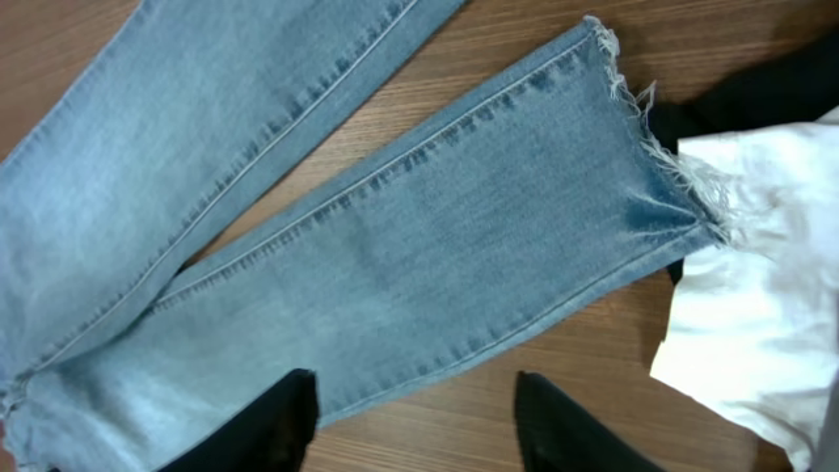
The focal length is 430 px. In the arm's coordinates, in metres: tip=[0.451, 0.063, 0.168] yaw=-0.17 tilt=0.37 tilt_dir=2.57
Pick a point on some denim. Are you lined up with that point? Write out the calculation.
Denim: at (517, 209)
Where the gripper would land: (516, 215)
Offset right in the image ≈ 0.000 m
Offset up in the image ≈ 0.004 m
Image right, in the arm's axes = (cos(yaw), sin(yaw)) = (cos(-0.17), sin(-0.17)) = (0.986, -0.169)
Image up, in the arm's axes = (-sin(yaw), cos(yaw)) = (0.169, 0.986)
Move = offset right × image right + offset up × image up = 0.000 × (0.986, -0.169) + 0.004 × (0.169, 0.986) = (0.001, 0.004) m
New position = tip + move = (0.451, 0.063) + (0.001, 0.004) = (0.452, 0.067) m
Length of the move = √(0.001² + 0.004²) = 0.004 m
Lined up (within 0.02 m)? 0.004 < 0.02, so yes
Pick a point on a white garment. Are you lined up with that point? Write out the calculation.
White garment: at (747, 355)
Where the gripper would land: (516, 215)
Offset right in the image ≈ 0.121 m
Offset up in the image ≈ -0.056 m
Image right, in the arm's axes = (cos(yaw), sin(yaw)) = (cos(-0.17), sin(-0.17)) = (0.986, -0.169)
Image up, in the arm's axes = (-sin(yaw), cos(yaw)) = (0.169, 0.986)
Move = offset right × image right + offset up × image up = 0.121 × (0.986, -0.169) + (-0.056) × (0.169, 0.986) = (0.110, -0.076) m
New position = tip + move = (0.451, 0.063) + (0.110, -0.076) = (0.561, -0.013) m
Length of the move = √(0.110² + (-0.076)²) = 0.134 m
Lined up (within 0.02 m)? 0.134 ≥ 0.02, so no
